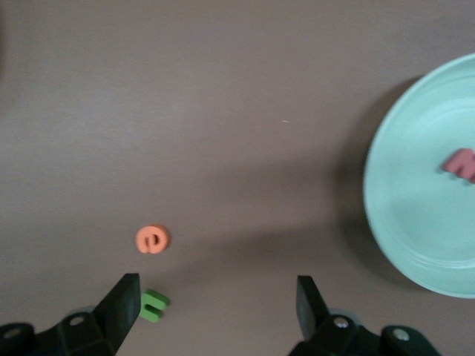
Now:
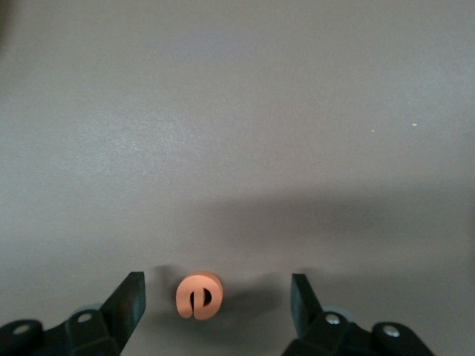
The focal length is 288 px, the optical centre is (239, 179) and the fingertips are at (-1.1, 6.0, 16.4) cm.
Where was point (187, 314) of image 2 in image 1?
[144, 250]
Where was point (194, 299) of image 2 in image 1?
[149, 241]
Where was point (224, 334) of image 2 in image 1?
[171, 262]
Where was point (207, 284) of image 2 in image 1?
[156, 231]
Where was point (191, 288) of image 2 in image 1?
[145, 234]
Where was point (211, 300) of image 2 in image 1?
[160, 241]
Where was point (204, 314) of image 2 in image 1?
[156, 250]
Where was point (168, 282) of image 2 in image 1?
[132, 232]
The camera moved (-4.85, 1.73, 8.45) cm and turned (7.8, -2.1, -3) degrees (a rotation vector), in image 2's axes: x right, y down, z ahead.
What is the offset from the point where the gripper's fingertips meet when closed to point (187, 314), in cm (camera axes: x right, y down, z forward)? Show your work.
Same point in image 1: (144, 250)
Lens distortion: small
With the camera's turn undone = (144, 250) rotated by (-7.8, 2.1, 3) degrees = (147, 287)
Shift in x = 147 - 187 = -40 px
Pixels from centre = 147 - 239 = -92 px
Depth = (focal length × move right - pixels from centre × move ahead) / shift = (288 × (-4.85) - (-92) × 8.45) / (-40) = (-1396.8 - (-777.4)) / (-40) = -619.4 / (-40) = 15.5 cm
Right of the camera = (x - centre x) × depth / focal length = (187 - 239) × 15.5 / 288 = -2.8 cm
Down from the camera = (y - centre y) × depth / focal length = (314 - 179) × 15.5 / 288 = 7.3 cm
From the fingertips = (right, down, depth) - fingertips = (-2.8, 7.3, 15.5) - (-1.1, 6.0, 16.4) = (-1.7, 1.3, -0.9) cm
If I closed now, would that point be between the fingertips? maybe
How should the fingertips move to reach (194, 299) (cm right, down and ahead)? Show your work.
Same point in image 1: (149, 241)
Lens distortion: small
With the camera's turn undone = (149, 241) rotated by (-7.8, 2.1, 3) degrees = (153, 278)
Shift in x = 153 - 194 = -41 px
Pixels from centre = 153 - 239 = -86 px
Depth = (focal length × move right - pixels from centre × move ahead) / shift = (288 × (-4.85) - (-86) × 8.45) / (-41) = (-1396.8 - (-726.7)) / (-41) = -670.1 / (-41) = 16.3 cm
Right of the camera = (x - centre x) × depth / focal length = (194 - 239) × 16.3 / 288 = -2.5 cm
Down from the camera = (y - centre y) × depth / focal length = (299 - 179) × 16.3 / 288 = 6.8 cm
From the fingertips = (right, down, depth) - fingertips = (-2.5, 6.8, 16.3) - (-1.1, 6.0, 16.4) = (-1.4, 0.8, -0.1) cm
If I closed now, would that point be between the fingertips? yes
